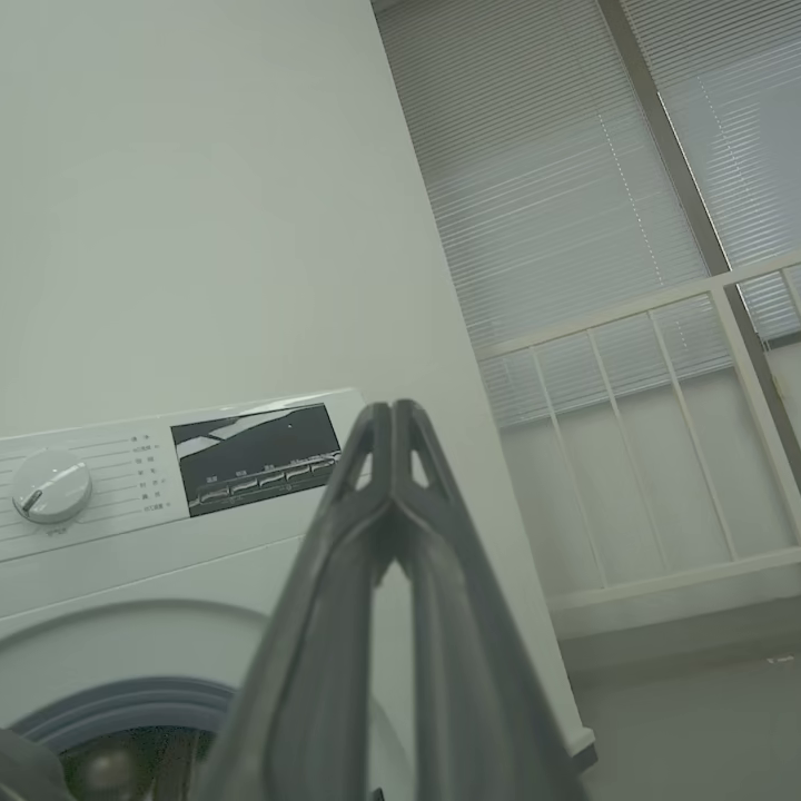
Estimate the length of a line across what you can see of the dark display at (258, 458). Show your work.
Real size: about 8.1 cm
Endpoints: (249, 415), (268, 499)
Size in pixels = sqrt((268 - 249)^2 + (499 - 415)^2) = 86 px
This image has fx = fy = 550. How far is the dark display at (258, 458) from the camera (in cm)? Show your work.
Distance = focal length * real size / size in pixels = 550 * 8.1 / 86 = 51.8 cm
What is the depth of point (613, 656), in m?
1.64
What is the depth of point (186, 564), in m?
0.45
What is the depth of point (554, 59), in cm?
161.2
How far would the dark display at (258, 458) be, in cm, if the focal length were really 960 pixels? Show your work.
Distance = focal length * real size / size in pixels = 960 * 8.1 / 86 = 90.4 cm
